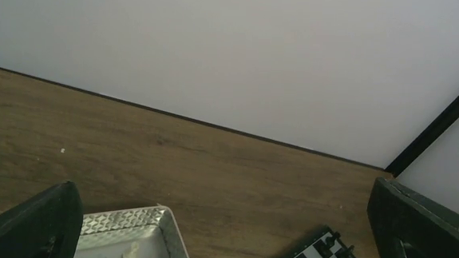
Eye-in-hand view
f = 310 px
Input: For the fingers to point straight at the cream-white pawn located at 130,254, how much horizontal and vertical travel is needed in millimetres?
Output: 121 to the left, 295 down
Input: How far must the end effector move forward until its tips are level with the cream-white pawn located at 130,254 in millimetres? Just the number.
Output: 201
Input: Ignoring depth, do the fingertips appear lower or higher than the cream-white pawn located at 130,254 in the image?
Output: higher
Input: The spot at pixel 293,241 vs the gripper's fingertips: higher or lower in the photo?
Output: lower
